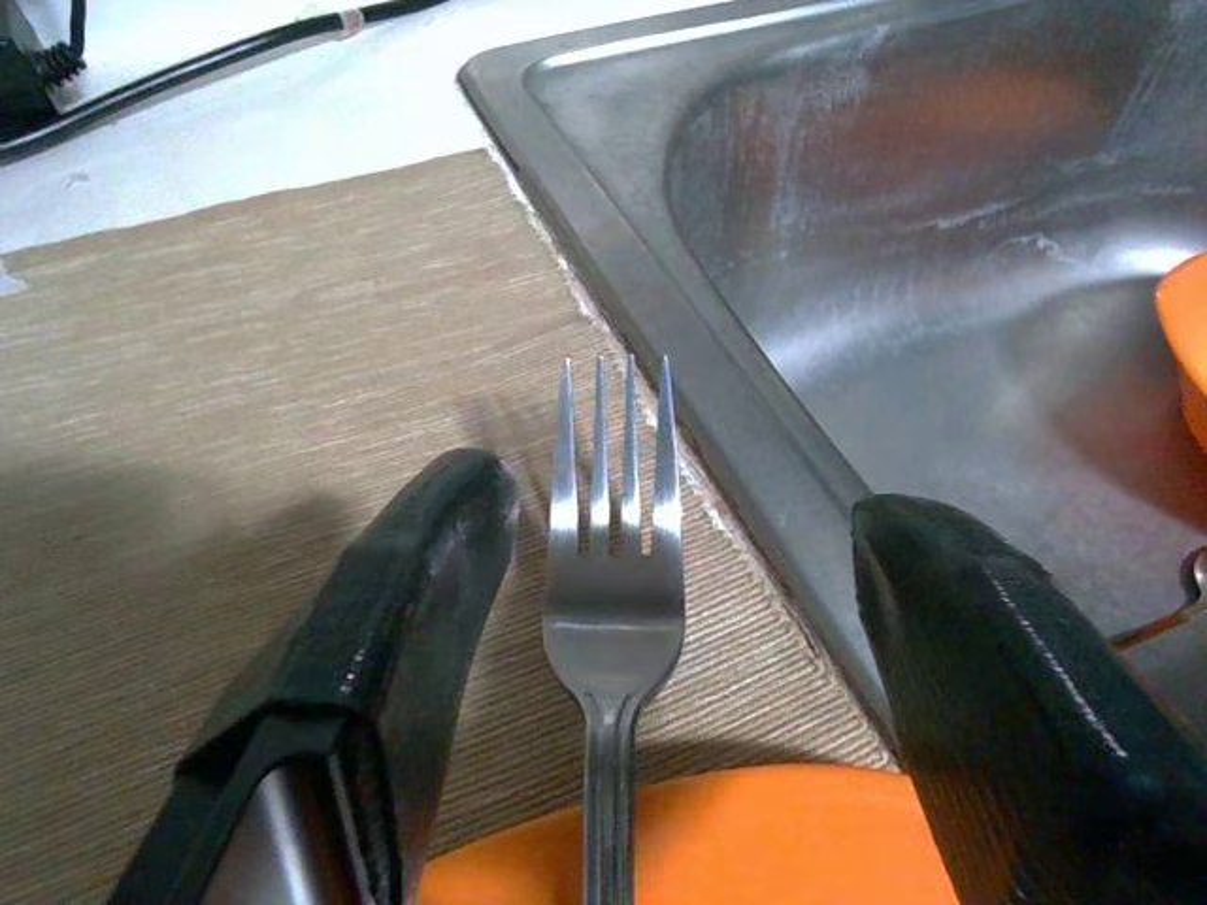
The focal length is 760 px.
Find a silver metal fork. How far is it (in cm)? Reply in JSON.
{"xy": [610, 566], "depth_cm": 14.7}
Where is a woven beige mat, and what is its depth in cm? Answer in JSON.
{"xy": [225, 338], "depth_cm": 21.0}
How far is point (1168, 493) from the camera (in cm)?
38.9
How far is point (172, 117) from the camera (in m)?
0.28
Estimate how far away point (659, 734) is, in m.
0.14
